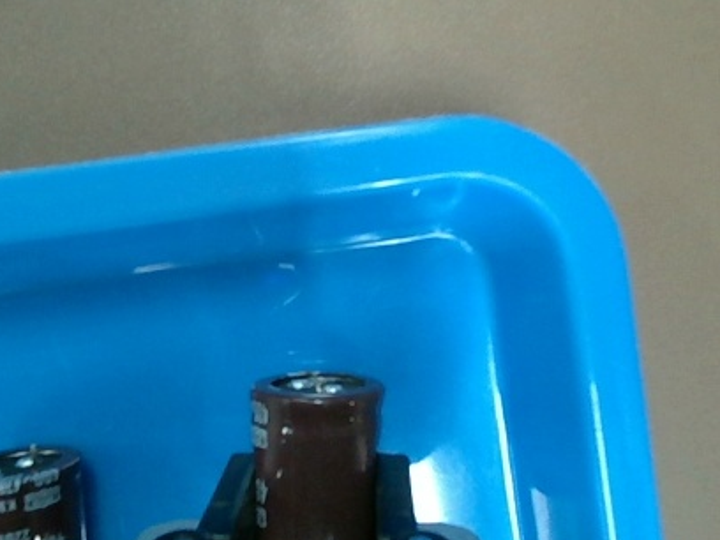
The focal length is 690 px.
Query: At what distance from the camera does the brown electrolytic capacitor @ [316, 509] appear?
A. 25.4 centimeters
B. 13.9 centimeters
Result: B
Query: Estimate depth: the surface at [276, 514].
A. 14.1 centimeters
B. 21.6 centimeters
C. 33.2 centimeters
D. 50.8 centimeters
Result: A
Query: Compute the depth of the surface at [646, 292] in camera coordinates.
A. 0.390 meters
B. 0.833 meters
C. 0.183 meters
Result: C
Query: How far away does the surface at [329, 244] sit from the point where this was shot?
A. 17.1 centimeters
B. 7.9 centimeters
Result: A
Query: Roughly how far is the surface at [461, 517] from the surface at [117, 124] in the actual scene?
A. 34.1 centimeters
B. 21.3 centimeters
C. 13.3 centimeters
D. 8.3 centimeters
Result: C
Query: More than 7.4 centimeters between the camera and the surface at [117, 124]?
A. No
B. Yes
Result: B
